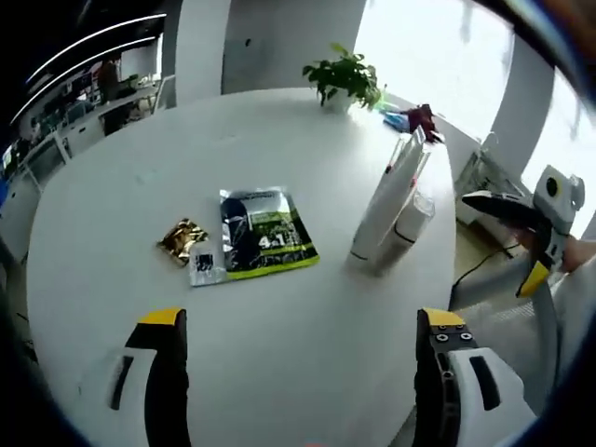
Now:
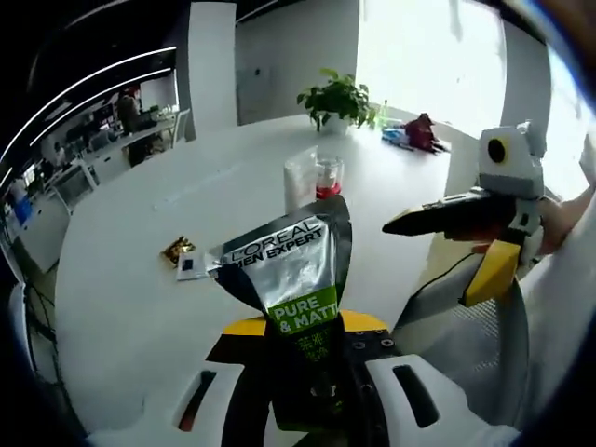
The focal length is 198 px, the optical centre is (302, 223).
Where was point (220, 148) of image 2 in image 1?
[214, 114]
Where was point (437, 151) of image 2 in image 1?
[434, 141]
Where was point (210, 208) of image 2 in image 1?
[218, 181]
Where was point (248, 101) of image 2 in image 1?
[233, 71]
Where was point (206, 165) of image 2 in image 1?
[201, 131]
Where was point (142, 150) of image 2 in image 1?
[117, 120]
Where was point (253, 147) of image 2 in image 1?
[254, 115]
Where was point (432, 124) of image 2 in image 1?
[432, 115]
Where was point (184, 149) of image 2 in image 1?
[171, 114]
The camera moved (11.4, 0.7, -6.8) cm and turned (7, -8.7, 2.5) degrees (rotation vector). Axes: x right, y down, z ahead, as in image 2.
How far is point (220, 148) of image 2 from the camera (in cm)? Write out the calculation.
In image 1: (214, 114)
Lens distortion: too large to triangulate
Depth by eye ~ 79.1 cm
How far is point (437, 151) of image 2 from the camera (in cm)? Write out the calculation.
In image 1: (434, 141)
Lens distortion: too large to triangulate
Depth by eye ~ 93.3 cm
